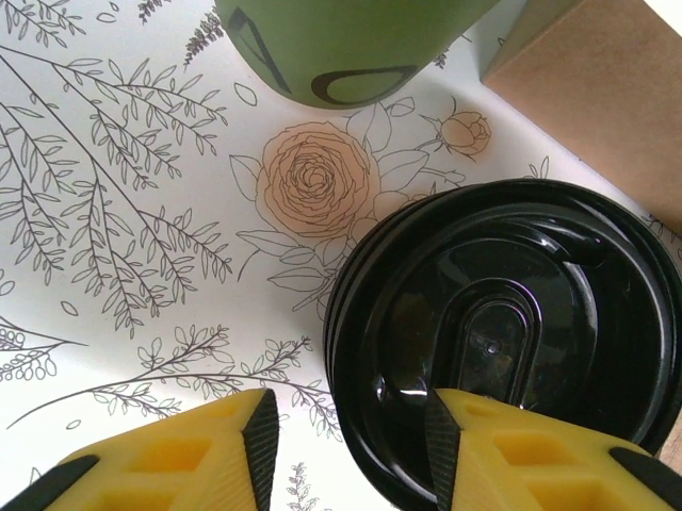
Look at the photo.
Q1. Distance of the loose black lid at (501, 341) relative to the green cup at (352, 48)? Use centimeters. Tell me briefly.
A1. About 8.5 centimeters, straight-line.

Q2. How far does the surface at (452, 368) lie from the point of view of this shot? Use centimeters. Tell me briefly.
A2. It's about 10.9 centimeters away.

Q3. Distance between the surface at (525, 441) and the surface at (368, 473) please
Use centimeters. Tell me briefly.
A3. Somewhere around 4.1 centimeters.

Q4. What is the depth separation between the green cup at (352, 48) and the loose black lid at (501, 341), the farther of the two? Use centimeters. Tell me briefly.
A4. That's about 3.1 centimeters.

